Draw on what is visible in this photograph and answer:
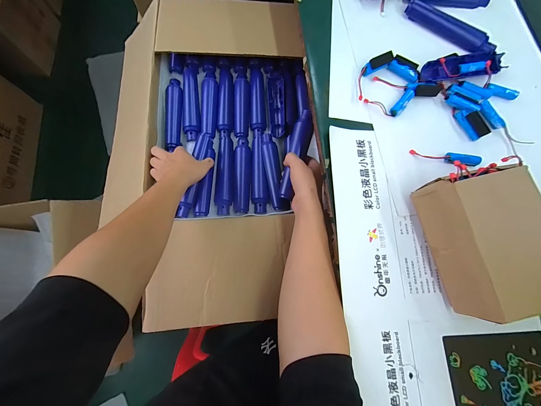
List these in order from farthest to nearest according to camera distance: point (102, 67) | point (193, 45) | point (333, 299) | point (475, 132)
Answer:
point (102, 67)
point (193, 45)
point (475, 132)
point (333, 299)

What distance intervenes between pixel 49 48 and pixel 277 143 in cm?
130.7

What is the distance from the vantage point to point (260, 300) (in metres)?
0.39

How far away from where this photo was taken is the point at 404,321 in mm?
293

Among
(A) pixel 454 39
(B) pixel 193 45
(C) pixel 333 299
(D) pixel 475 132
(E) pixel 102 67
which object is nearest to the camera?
(C) pixel 333 299

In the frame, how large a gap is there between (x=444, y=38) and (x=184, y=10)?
526 mm

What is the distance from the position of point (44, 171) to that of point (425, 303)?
1469 mm

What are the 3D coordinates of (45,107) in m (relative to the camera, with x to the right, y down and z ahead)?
(-1.015, -0.432, 1.039)

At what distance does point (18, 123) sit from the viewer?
0.90 meters

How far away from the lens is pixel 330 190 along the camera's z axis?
1.071 feet

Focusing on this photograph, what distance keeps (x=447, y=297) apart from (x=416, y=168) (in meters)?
0.18

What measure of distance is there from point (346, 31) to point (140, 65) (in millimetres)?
434

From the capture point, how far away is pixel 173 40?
49.0cm

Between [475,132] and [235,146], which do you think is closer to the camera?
[475,132]

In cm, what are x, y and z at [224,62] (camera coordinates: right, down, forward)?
(-10.9, -33.3, 54.8)

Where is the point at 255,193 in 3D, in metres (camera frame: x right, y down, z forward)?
(-0.031, -0.020, 0.478)

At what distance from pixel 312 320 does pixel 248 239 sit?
19.1cm

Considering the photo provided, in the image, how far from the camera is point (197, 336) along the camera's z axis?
2.327ft

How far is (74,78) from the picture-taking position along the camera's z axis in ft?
3.78

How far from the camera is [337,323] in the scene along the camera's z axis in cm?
27.7

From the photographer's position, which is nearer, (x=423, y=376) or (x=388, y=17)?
(x=423, y=376)

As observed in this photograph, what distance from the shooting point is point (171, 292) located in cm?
39.0

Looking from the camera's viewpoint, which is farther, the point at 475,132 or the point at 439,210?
the point at 475,132
